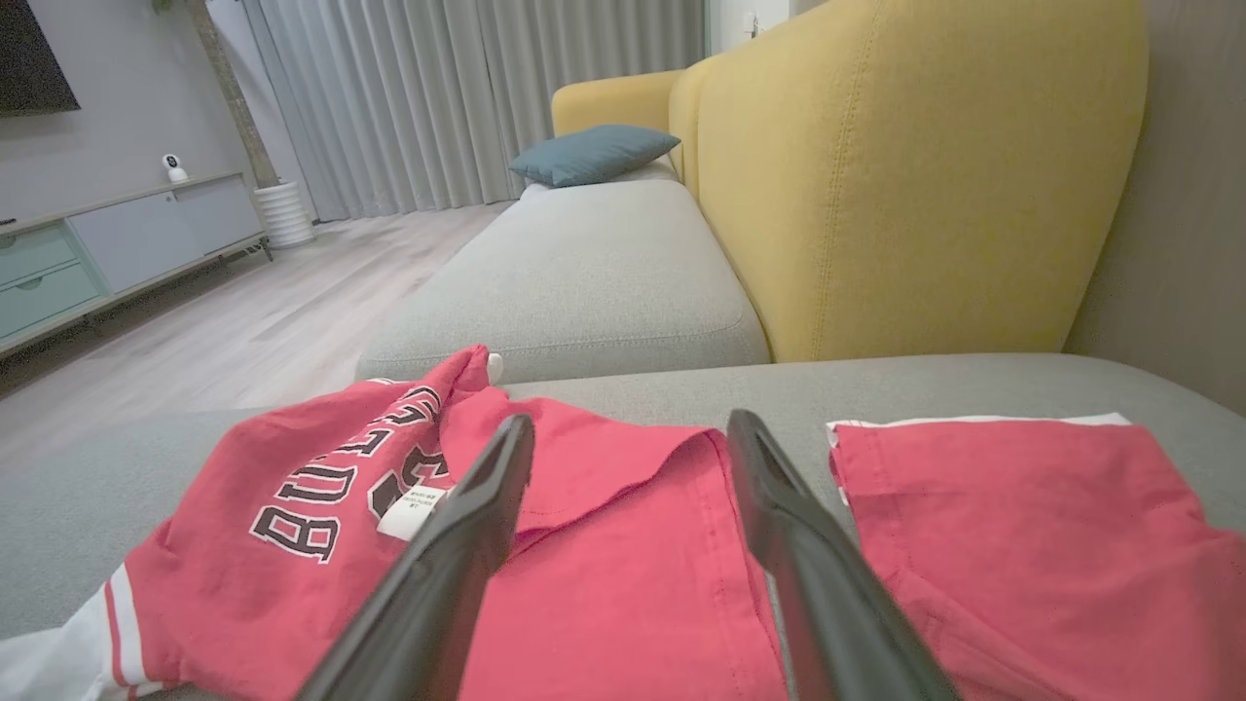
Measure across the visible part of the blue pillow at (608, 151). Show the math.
Physical size: about 52.3 cm
Endpoints: (522, 176), (668, 134)
Apparent size = sqrt((668 - 522)^2 + (176 - 134)^2) = 152 px
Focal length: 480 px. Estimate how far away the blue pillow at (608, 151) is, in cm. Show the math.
Depth = focal length * physical size / apparent size = 480 * 52.3 / 152 = 165.2 cm
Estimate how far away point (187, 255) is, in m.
2.164
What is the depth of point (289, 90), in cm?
320.7
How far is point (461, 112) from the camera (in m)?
3.258
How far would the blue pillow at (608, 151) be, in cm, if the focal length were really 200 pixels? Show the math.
Depth = focal length * physical size / apparent size = 200 * 52.3 / 152 = 68.8 cm
